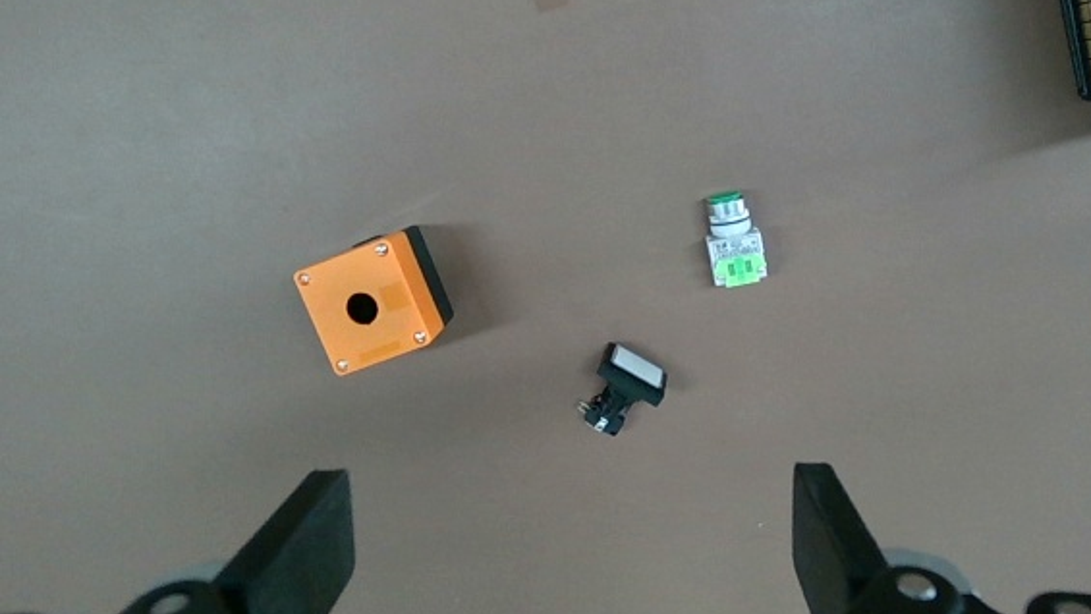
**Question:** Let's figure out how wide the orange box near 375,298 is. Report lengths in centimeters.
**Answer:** 9 centimeters

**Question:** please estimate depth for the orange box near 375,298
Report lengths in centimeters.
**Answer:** 50 centimeters

